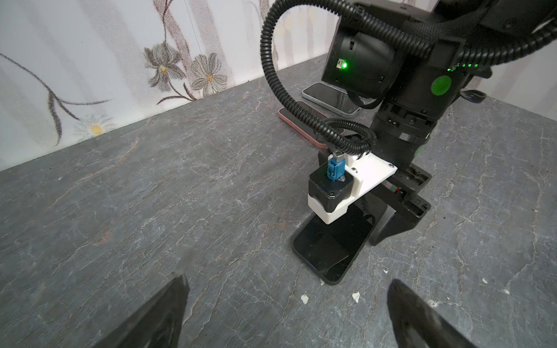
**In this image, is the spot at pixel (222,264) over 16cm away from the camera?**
yep

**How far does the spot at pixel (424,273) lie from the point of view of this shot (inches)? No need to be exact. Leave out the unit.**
9

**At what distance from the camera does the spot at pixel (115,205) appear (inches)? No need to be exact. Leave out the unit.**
13

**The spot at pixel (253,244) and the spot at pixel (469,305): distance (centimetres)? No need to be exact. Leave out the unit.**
26

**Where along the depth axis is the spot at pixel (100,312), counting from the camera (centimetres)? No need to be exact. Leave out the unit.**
24

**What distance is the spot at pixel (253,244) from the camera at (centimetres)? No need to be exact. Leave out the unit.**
28

